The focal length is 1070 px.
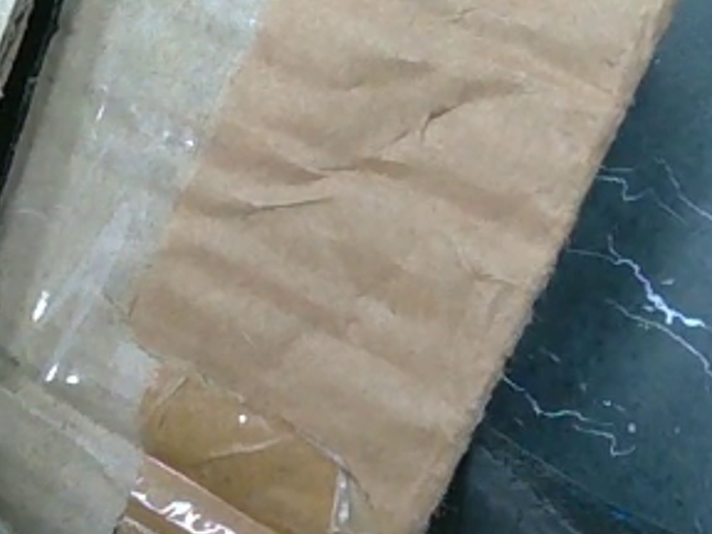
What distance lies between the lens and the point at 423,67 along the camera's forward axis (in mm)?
121

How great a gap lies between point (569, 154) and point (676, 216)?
199 mm

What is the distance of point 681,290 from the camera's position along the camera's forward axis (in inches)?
12.05

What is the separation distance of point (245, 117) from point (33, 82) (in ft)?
0.09

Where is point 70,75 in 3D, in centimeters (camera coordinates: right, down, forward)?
(-3.5, -2.3, 12.7)

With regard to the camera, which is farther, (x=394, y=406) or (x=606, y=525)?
(x=394, y=406)

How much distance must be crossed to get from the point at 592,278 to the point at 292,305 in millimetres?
201

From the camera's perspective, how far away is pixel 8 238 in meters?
0.13

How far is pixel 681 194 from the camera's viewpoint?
30.7cm

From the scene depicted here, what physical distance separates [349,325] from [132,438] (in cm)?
3.0

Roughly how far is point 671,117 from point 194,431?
218mm

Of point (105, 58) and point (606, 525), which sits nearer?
point (606, 525)

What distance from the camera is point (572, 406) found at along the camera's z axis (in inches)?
12.23

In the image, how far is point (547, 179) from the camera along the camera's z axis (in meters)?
0.12

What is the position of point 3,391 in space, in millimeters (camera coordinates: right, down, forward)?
(-44, 16, 129)

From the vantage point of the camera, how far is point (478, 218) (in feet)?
0.39

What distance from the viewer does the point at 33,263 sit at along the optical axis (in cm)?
12.9

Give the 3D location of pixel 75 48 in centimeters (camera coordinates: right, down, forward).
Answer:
(-3.4, -2.7, 12.7)

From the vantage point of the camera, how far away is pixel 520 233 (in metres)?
0.12
